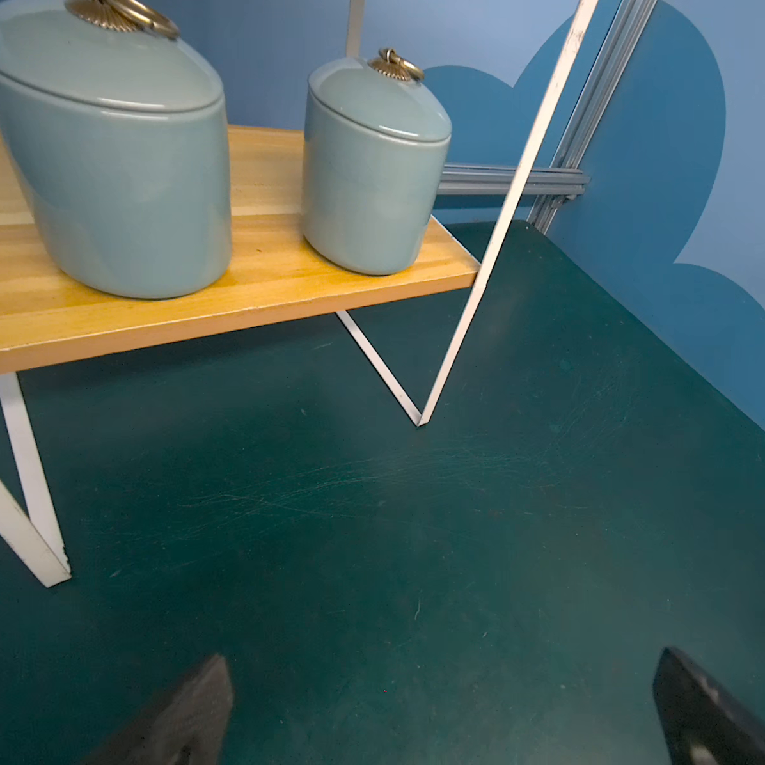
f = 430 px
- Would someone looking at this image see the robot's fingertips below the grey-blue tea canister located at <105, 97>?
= yes
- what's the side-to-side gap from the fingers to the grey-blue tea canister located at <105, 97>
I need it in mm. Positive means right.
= -108
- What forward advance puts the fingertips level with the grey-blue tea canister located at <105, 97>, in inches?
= 4.2
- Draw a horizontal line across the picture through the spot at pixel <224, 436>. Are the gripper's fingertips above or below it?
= below
